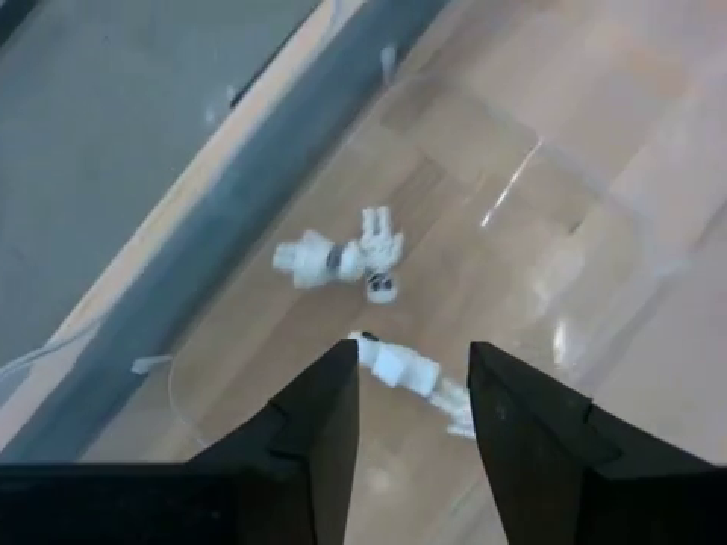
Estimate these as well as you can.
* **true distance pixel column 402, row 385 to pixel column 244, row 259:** 8 cm.
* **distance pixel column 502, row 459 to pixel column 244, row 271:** 14 cm.
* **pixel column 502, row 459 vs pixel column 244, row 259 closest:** Pixel column 502, row 459.
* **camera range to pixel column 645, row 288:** 18 cm.
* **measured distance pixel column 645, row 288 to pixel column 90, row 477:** 19 cm.
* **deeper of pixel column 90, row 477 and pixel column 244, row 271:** Pixel column 244, row 271.
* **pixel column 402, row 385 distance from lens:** 19 cm.
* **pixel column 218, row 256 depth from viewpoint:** 19 cm.
